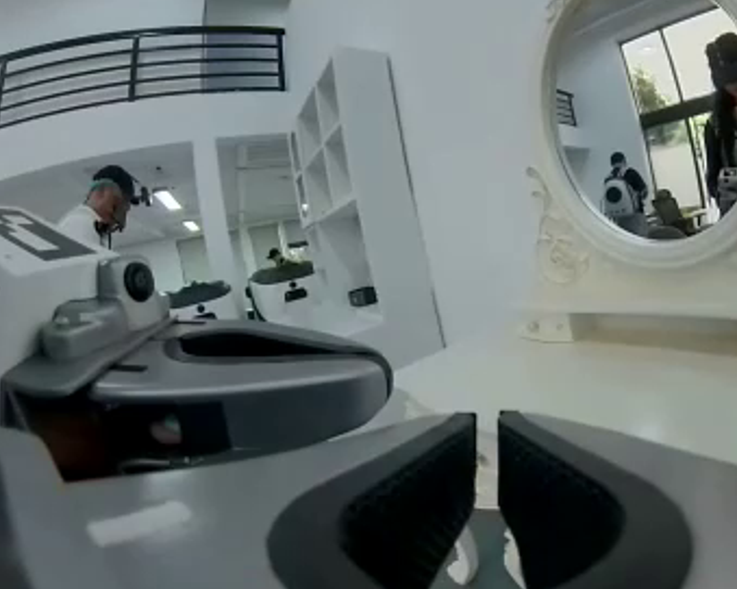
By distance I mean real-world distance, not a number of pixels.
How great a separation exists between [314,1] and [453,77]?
199.2 cm

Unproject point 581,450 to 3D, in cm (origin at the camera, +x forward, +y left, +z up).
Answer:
(6.8, -5.0, -4.2)

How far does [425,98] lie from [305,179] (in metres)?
0.919

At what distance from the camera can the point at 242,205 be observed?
10.749ft

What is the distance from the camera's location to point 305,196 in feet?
6.200

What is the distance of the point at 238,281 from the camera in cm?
296.9

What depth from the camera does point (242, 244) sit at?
3310 millimetres

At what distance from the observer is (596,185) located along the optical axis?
560 millimetres

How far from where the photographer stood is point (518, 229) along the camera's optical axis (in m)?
0.819

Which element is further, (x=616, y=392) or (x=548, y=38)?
(x=548, y=38)

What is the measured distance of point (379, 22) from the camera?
1252 mm

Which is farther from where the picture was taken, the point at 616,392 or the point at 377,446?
the point at 616,392

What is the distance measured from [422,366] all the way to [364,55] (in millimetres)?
1251

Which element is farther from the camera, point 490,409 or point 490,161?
point 490,161

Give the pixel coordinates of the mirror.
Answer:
[675,109]

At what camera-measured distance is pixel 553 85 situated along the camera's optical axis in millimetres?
564

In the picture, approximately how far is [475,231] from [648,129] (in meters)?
0.622

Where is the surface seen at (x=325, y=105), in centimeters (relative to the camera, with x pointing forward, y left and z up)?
(138.9, 24.0, 83.1)
